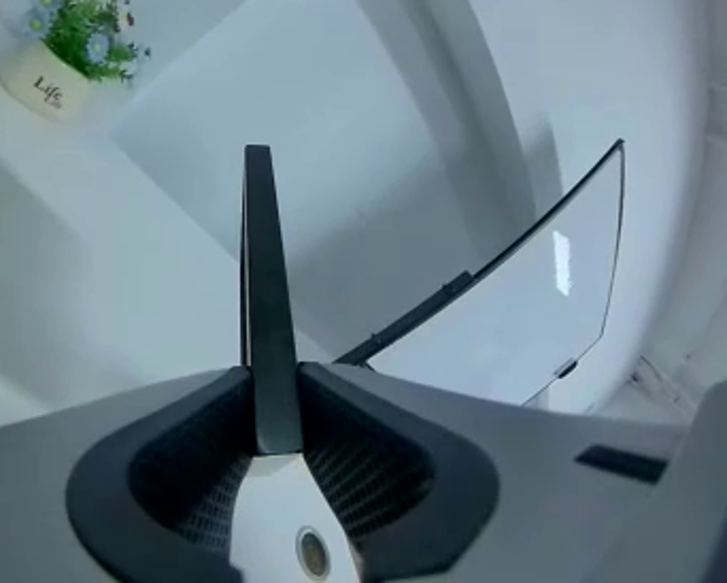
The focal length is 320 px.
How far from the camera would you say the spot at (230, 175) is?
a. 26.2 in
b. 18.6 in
a.
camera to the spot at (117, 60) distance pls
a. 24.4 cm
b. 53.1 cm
a.
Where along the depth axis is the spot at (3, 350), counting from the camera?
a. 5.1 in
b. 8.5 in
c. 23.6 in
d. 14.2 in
a.
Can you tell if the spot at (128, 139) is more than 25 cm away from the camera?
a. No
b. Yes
b.
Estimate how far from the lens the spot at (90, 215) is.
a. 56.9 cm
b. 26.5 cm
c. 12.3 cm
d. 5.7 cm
b.
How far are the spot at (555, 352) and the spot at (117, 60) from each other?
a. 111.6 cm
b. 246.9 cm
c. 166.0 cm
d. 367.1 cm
c.
